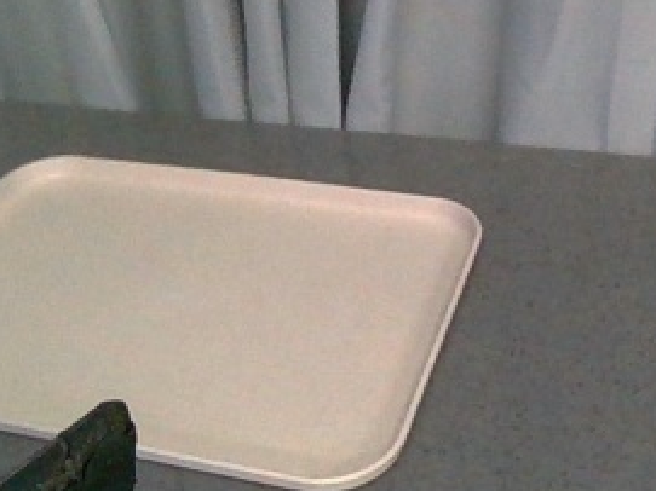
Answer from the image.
how far away is the surface at [325, 112] from the camera in this shot
In metres, please. Format: JSON
Answer:
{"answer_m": 0.683}
At what distance from the camera does the plate @ [168, 296] appear in metres? Format: JSON
Answer:
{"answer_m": 0.547}
What's the camera's distance to the surface at [163, 400] in metres? Format: JSON
Answer:
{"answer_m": 0.473}
How much further from the camera does the surface at [168, 267] appear to be than the surface at [519, 327] in metres? Format: JSON
Answer:
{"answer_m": 0.079}
Give me the depth of the surface at [315, 426]. In metres, please. Format: JSON
Answer:
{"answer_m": 0.447}
